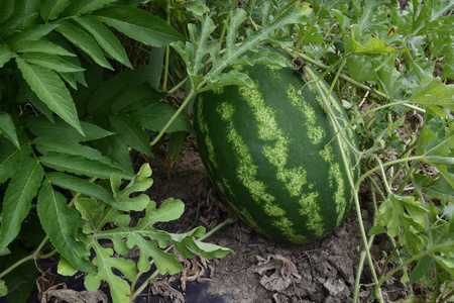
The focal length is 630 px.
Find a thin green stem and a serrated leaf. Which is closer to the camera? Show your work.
Thin green stem: at (166, 57), depth: about 110.7 cm
Serrated leaf: at (81, 166), depth: about 88.0 cm
Depths: 88.0 < 110.7
Closer to the camera: serrated leaf
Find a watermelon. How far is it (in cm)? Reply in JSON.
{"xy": [276, 152], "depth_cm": 102.4}
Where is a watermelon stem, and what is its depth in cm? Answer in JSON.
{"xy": [173, 118], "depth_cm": 101.1}
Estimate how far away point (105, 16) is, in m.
0.91
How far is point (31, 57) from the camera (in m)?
0.83
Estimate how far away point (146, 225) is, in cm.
93.4
